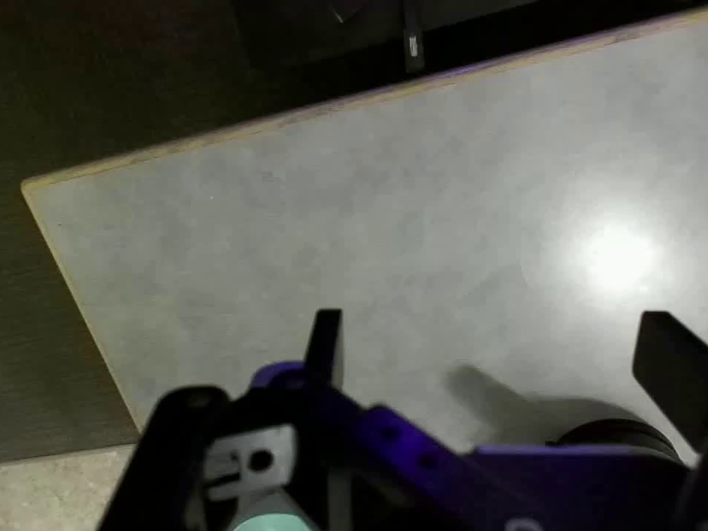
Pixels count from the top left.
Q1. How far does the spot at pixel (628, 53) lie from the point of view of this shot (millimeters)? No need to be exact. Tell me briefly.
A1. That's 470mm.

Q2. what is distance of the spot at pixel (535, 442) to the camera
Answer in millimeters. No need to be exact. Tell me briefly.
A2. About 643mm from the camera.

Q3. Camera distance of the spot at pixel (40, 268) (millimeters)? No need to be exact. Tell me briefly.
A3. I'd estimate 1610mm.

Q4. is the spot at pixel (678, 37) nearer to camera compared to the spot at pixel (191, 383)
Write 1 for yes and 0 for no.
A4. 1

Q5. Compute the depth of the spot at pixel (578, 400) in camera coordinates. Answer in millimeters. No need to be exact. Tell me briefly.
A5. 613mm, roughly.

Q6. Where along the depth axis is the spot at pixel (12, 161), counting from the camera (millimeters)? No need to be exact. Tell me briefly.
A6. 1498mm.

